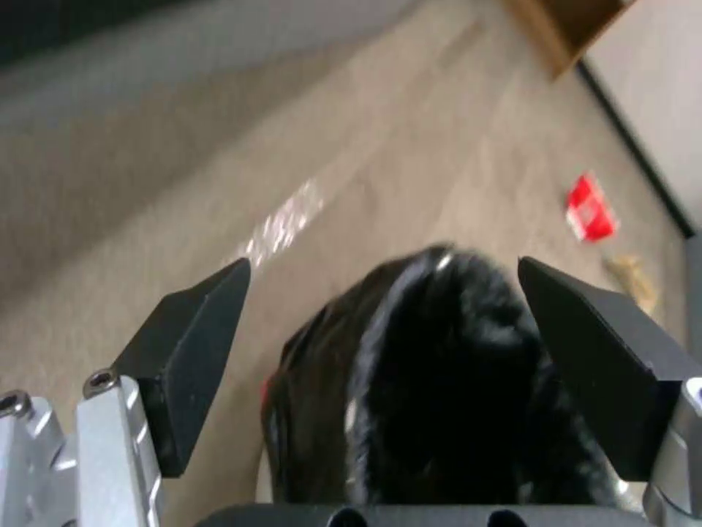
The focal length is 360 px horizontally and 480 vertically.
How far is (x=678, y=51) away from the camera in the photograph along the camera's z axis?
4.363 ft

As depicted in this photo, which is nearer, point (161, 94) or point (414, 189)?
point (161, 94)

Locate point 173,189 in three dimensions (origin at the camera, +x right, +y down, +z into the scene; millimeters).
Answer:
(-237, -76, 468)

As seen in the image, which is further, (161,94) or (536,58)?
(536,58)

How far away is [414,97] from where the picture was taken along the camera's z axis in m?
0.830

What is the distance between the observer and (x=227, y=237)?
487mm

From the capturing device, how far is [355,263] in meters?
0.586

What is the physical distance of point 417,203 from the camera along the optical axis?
0.716m

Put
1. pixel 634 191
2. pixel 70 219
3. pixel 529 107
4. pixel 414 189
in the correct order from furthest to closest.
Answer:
pixel 634 191 > pixel 529 107 > pixel 414 189 > pixel 70 219

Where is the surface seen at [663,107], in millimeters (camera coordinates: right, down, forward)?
(1254, -480, 1424)

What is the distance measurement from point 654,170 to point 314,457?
1.910m

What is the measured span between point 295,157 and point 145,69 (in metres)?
0.229

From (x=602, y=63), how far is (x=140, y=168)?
5.714ft

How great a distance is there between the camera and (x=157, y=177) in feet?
1.519

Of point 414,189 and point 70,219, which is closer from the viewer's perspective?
point 70,219

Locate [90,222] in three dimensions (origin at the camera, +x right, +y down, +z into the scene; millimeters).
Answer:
(-303, -38, 406)

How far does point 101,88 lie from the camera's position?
1.376 ft

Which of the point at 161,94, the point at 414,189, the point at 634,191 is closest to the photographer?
the point at 161,94

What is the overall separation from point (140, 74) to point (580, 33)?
143.2cm

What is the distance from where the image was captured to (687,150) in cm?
143.9

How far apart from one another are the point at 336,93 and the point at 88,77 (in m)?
0.409

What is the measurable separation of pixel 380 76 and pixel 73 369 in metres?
0.675

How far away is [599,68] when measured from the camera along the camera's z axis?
148.0 cm
